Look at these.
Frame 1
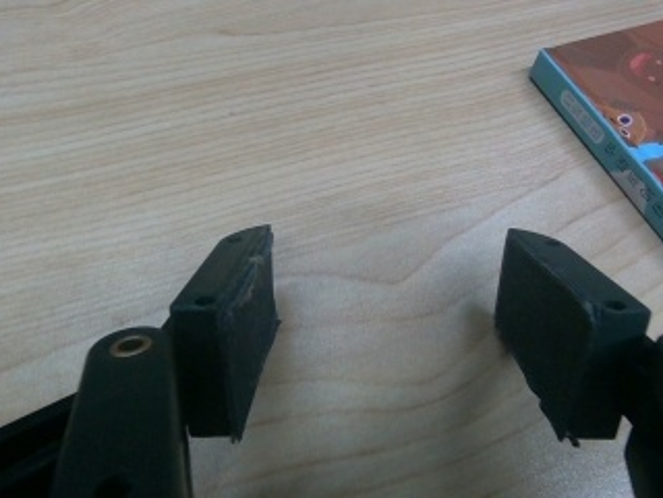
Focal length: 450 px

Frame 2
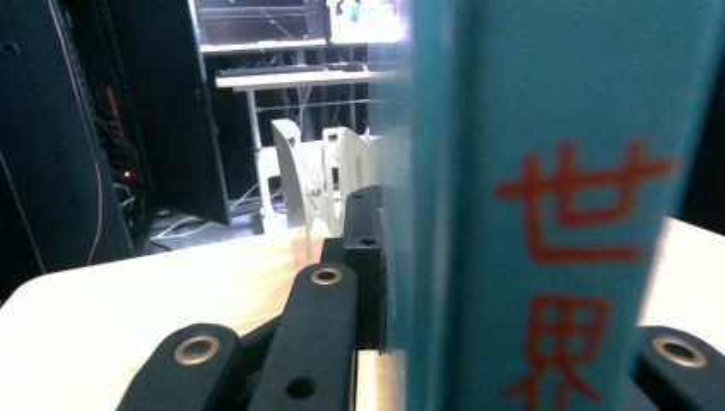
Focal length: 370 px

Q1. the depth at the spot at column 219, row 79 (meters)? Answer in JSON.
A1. {"answer_m": 1.410}

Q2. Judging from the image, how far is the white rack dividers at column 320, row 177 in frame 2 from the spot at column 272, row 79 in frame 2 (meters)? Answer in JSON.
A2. {"answer_m": 1.183}

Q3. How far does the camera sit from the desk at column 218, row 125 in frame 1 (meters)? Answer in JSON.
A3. {"answer_m": 0.139}

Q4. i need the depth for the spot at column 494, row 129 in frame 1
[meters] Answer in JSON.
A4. {"answer_m": 0.136}

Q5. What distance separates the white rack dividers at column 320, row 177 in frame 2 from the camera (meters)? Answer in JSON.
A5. {"answer_m": 0.392}

